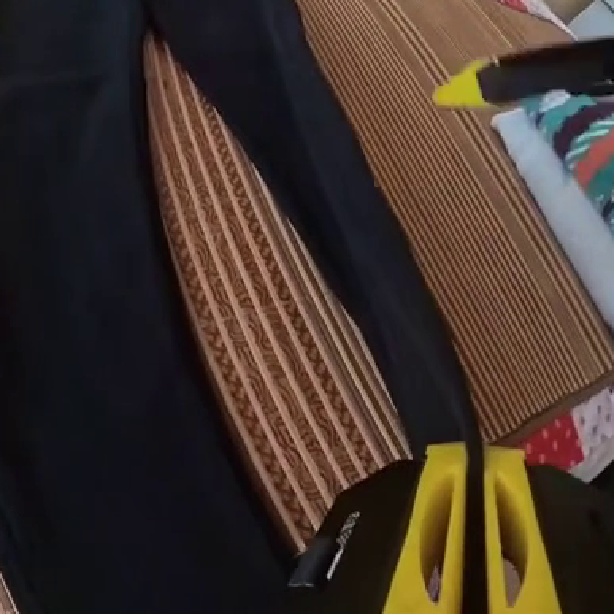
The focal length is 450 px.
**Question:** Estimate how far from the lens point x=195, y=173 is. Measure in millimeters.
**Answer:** 385 mm

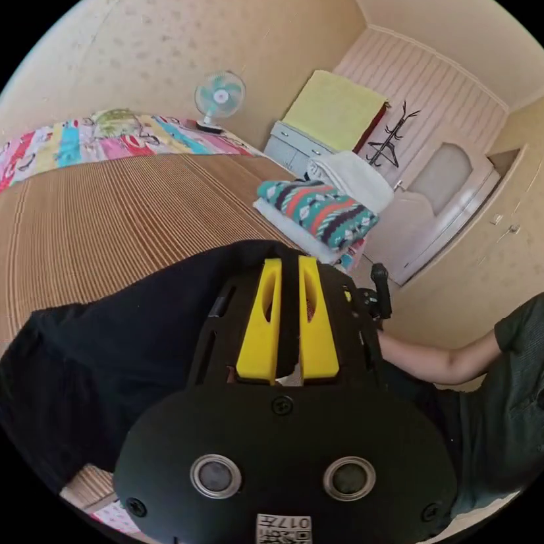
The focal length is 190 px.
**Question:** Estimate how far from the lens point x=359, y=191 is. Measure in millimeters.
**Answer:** 737 mm

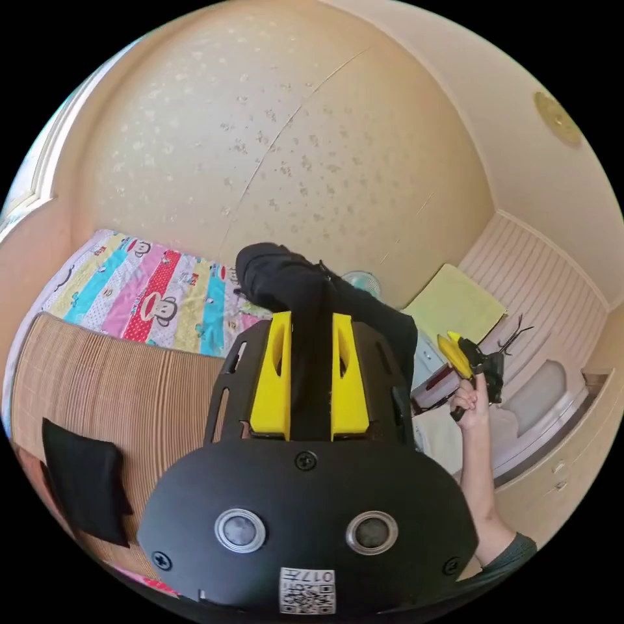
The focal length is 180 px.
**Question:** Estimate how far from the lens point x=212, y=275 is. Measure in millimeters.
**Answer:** 1154 mm

